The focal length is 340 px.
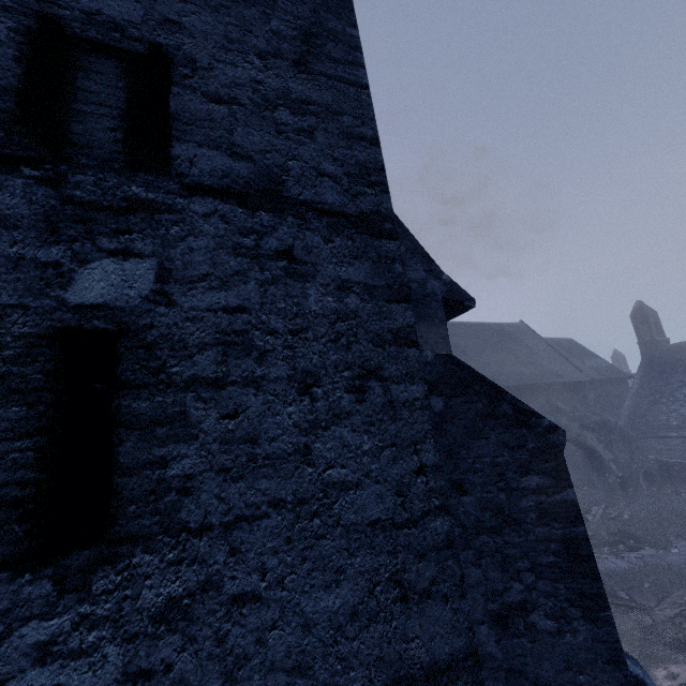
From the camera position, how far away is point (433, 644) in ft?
5.27

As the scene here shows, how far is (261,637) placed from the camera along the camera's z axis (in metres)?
1.36

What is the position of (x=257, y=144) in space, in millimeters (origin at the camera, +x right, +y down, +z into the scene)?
(-500, -1167, 2014)

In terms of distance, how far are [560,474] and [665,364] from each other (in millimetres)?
30323

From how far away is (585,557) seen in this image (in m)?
4.09

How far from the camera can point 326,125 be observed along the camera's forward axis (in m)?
2.26

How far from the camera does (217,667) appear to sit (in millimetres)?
1284

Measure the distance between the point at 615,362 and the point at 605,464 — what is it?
44077 mm

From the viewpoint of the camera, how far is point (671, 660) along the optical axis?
6.63 m

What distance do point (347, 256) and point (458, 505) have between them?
157 inches

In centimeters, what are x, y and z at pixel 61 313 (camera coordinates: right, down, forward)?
(-115, -12, 141)

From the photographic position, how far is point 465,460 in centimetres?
467

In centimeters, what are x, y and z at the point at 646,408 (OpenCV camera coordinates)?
(2146, 465, 2422)

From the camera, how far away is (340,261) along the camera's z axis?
201 cm

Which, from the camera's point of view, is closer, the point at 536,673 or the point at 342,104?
the point at 342,104

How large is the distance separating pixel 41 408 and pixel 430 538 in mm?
1809

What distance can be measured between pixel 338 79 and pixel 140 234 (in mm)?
1827

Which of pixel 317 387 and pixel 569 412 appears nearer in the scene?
pixel 317 387

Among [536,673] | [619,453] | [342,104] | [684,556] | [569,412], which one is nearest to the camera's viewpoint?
[342,104]

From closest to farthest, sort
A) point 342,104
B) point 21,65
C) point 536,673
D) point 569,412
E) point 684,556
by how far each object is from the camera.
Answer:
point 21,65, point 342,104, point 536,673, point 684,556, point 569,412

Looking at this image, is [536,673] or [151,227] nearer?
[151,227]

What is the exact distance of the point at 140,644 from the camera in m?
1.22

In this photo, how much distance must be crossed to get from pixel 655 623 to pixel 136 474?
1158 cm
